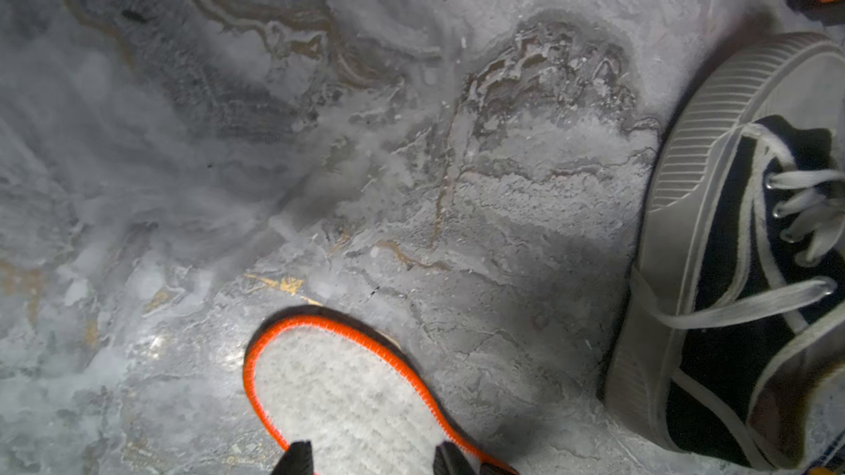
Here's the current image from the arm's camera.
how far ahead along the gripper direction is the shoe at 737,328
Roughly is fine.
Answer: 3 inches.
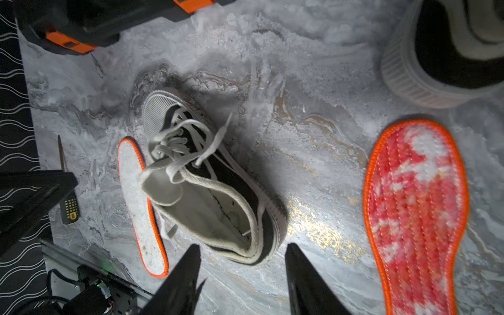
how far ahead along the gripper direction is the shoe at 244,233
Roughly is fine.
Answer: 3 inches.
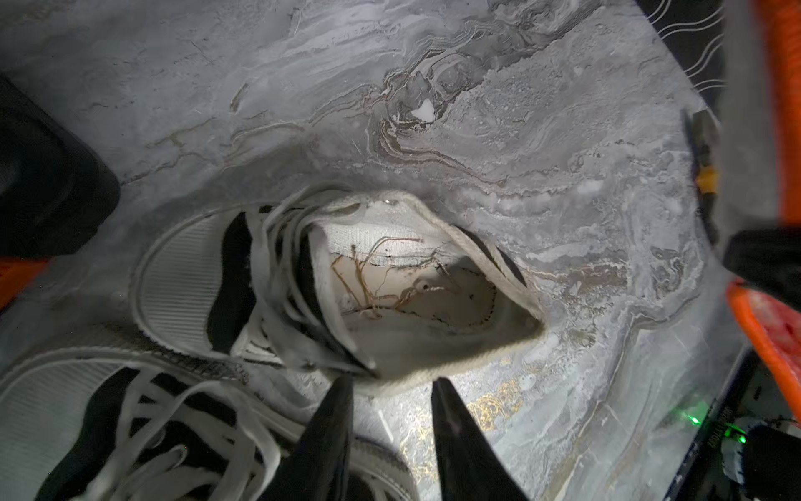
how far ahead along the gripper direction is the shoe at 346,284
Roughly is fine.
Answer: 4 inches.
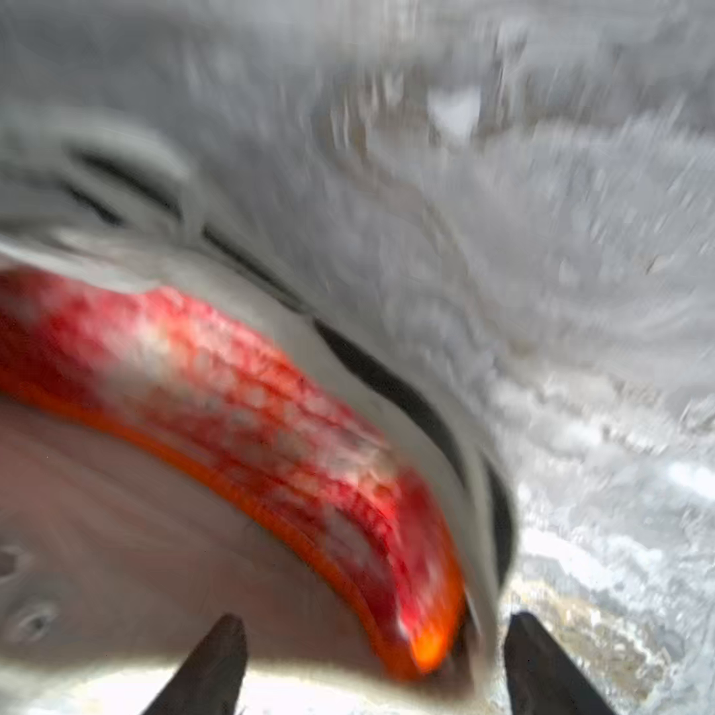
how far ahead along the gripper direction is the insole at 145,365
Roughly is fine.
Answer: 4 inches.
